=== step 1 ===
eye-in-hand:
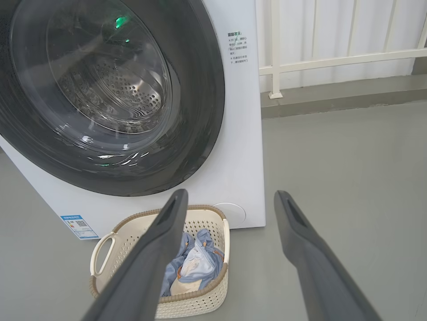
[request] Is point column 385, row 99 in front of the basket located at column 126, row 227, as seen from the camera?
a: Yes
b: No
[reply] b
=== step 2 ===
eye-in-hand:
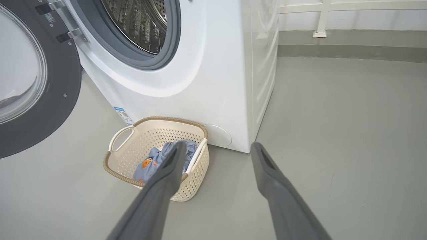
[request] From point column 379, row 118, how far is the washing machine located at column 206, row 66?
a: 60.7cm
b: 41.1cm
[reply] a
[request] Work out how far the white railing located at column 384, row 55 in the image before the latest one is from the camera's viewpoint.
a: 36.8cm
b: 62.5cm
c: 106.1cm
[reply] c
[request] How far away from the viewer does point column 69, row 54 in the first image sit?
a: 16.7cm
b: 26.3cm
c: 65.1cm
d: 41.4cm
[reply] d
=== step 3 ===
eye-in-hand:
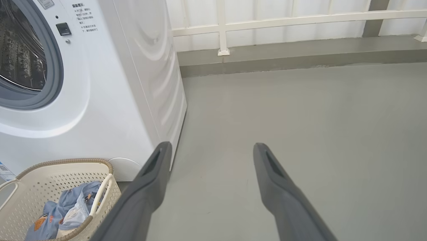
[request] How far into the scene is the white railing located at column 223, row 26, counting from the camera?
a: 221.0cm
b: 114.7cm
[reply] b
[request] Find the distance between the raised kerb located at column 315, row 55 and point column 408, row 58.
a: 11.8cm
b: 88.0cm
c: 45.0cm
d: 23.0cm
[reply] c
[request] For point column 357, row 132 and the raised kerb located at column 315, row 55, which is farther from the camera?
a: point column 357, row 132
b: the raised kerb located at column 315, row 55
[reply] b
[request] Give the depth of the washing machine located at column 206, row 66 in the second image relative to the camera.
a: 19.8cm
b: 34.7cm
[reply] b
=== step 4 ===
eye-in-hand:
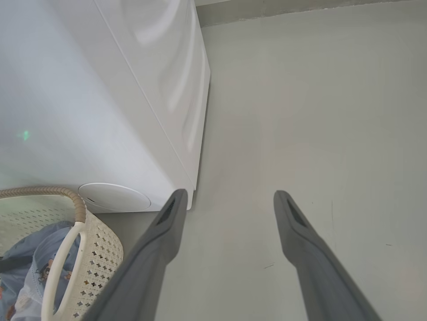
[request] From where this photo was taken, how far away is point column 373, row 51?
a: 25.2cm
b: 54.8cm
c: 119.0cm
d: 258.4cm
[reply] b
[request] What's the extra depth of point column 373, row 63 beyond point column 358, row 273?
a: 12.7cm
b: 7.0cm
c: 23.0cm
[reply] c
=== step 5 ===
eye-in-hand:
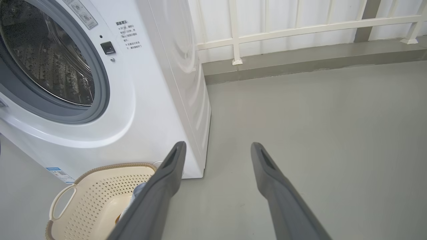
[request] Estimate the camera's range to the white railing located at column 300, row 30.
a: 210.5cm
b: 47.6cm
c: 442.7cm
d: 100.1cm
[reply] d
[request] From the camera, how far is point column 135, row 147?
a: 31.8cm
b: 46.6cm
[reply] b
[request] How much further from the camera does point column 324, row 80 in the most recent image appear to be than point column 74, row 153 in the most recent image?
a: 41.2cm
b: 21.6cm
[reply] a
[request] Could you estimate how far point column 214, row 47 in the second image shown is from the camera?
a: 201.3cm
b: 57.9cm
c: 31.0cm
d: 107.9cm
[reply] c
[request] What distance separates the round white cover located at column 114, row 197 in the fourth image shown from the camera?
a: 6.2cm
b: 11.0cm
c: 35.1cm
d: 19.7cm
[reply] c
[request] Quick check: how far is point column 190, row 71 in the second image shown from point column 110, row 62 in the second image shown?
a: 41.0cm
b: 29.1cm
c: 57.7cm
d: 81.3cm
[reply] b
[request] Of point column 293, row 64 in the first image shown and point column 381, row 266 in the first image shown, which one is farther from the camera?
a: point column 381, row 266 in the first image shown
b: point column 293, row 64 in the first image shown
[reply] b
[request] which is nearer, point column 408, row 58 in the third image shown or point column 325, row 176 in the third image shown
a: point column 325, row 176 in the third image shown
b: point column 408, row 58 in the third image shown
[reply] a
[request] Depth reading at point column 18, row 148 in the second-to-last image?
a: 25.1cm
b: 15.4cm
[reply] a
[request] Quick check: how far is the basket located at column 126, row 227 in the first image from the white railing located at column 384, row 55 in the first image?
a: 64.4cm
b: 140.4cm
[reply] b
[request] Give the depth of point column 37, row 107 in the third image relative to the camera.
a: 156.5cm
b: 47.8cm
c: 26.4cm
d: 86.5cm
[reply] b
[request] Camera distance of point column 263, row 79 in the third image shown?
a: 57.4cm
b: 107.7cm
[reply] b
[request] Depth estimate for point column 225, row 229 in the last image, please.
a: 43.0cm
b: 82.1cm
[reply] a
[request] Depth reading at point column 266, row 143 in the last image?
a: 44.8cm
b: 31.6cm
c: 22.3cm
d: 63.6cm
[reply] d
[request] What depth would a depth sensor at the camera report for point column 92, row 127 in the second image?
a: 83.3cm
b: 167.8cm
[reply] a
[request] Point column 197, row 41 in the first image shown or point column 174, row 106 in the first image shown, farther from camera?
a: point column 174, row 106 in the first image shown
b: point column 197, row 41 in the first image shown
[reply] a
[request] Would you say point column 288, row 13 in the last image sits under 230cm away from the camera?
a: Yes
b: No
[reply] a
